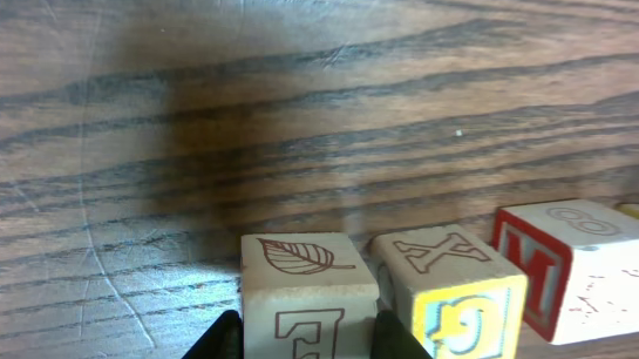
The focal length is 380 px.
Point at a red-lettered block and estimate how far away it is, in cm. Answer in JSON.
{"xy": [595, 256], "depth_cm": 9.3}
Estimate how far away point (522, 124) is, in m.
0.111
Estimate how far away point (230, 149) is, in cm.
10.0
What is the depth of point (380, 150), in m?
0.107
